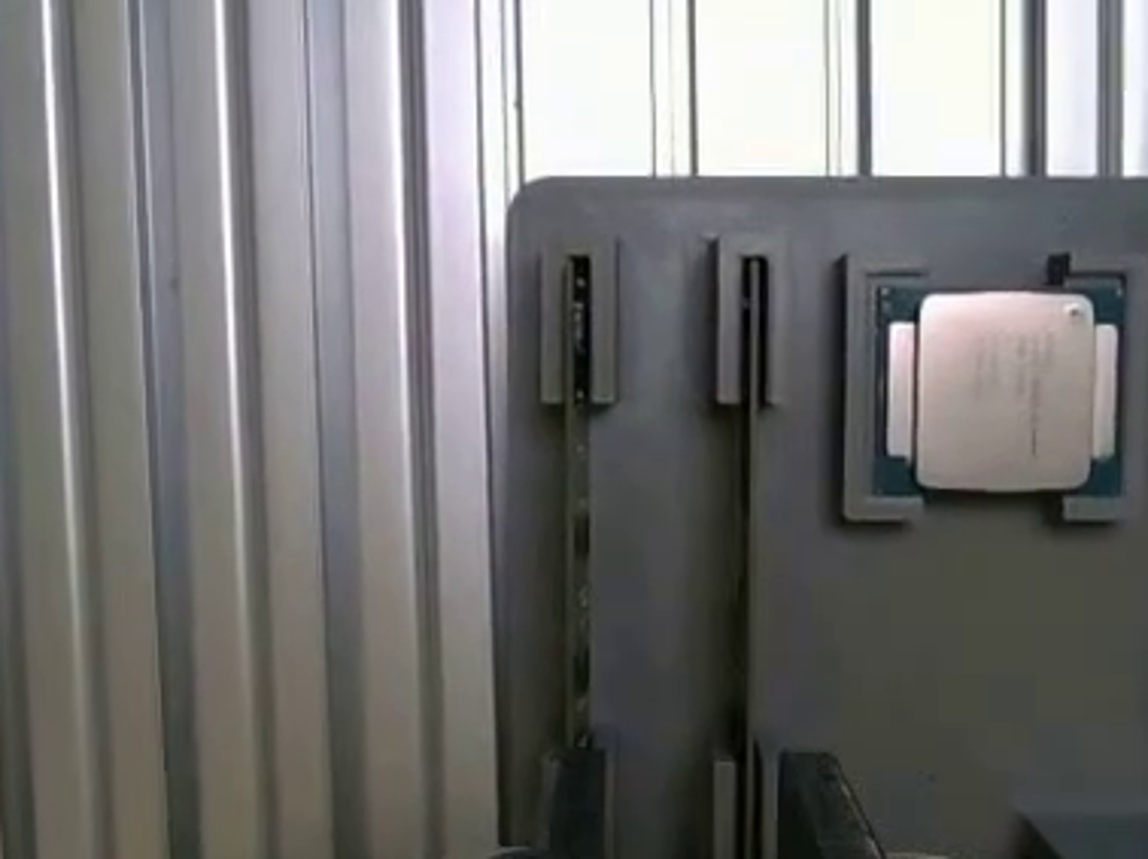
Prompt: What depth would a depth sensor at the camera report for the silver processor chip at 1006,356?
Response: About 25.1 centimetres

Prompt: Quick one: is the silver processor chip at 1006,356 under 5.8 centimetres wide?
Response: Yes

